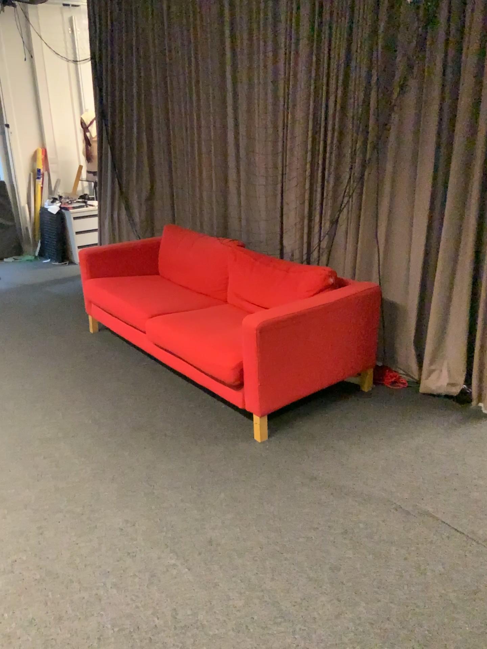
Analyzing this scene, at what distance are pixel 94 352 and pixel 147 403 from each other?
887mm

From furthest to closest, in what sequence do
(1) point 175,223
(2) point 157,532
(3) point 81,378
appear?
(1) point 175,223
(3) point 81,378
(2) point 157,532

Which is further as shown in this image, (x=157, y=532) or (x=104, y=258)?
(x=104, y=258)

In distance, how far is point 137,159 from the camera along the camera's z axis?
4.87 meters

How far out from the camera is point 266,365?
258 cm

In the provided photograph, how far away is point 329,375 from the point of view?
2.84m

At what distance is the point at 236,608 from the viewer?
174 cm

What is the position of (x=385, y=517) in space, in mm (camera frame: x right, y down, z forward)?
(565, 789, 2131)

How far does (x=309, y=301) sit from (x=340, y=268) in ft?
2.50

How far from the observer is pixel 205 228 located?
445cm

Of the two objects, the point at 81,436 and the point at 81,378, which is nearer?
the point at 81,436

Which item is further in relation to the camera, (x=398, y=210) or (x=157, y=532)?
(x=398, y=210)

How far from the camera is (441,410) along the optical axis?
2902mm

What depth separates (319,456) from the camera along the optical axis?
8.31 feet

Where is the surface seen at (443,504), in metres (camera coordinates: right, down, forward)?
(0.81, 0.76, 2.18)

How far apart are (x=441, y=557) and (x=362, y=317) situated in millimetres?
1319

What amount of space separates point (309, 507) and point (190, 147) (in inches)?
124

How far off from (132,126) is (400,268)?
2.96 metres

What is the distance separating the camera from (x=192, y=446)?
104 inches

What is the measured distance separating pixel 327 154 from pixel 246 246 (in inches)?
43.6

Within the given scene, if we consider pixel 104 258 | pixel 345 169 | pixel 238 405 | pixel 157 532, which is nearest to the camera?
pixel 157 532

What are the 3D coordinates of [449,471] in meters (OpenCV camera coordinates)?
(0.91, 0.68, 2.38)

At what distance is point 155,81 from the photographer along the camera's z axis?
4570mm
